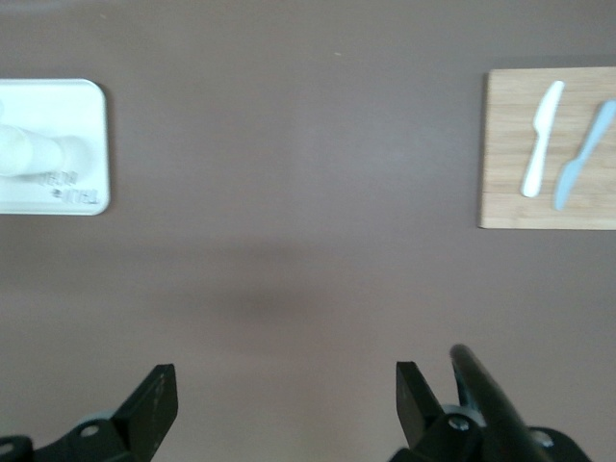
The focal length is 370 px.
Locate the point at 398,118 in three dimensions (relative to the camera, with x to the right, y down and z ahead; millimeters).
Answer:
(138, -177, 580)

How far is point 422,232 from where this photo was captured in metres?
0.60

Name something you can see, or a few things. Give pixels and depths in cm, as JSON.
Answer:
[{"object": "table", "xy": [285, 400], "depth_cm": 64.5}]

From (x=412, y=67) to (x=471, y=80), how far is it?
3.59 inches

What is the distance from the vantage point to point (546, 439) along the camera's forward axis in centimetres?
9.4

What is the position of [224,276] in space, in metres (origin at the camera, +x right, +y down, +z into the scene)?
(-0.145, 0.075, 0.629)

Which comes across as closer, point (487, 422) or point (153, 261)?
point (487, 422)

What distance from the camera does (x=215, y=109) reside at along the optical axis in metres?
0.60

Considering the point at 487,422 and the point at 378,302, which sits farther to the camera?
the point at 378,302

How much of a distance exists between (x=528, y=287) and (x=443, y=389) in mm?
219

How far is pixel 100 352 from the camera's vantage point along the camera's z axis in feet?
2.17

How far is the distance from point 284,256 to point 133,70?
39.1 centimetres

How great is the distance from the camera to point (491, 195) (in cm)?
56.9

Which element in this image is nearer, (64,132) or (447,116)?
(447,116)

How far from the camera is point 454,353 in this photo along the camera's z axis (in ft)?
0.54

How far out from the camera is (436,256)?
0.60 m

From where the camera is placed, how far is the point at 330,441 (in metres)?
0.65

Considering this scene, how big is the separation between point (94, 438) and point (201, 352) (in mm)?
584
